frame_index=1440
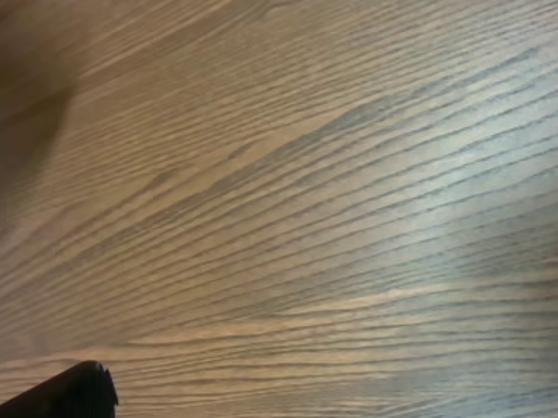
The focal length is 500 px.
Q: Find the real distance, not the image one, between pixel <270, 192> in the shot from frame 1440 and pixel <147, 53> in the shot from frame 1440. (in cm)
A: 14.7 cm
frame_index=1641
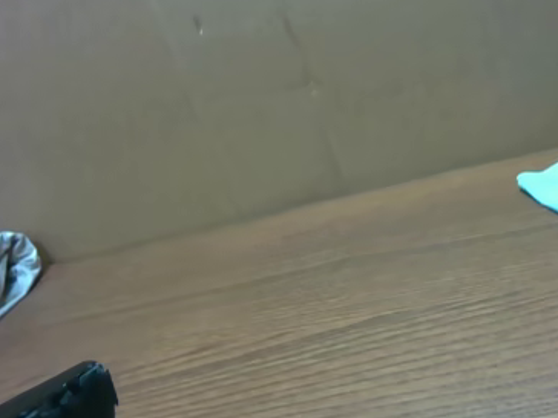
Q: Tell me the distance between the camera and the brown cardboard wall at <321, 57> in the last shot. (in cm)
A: 58.5 cm
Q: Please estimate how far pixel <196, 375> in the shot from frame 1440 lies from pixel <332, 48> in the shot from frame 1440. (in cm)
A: 25.9 cm
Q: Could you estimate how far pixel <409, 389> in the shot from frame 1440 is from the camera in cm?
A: 31.2 cm
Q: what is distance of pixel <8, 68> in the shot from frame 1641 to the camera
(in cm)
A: 65.8 cm
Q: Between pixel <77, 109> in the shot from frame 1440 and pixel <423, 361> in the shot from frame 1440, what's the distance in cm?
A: 33.2 cm
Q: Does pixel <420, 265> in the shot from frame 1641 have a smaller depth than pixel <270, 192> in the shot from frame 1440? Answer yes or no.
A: no
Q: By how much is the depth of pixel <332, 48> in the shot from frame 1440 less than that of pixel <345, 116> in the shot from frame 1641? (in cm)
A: 29.2 cm
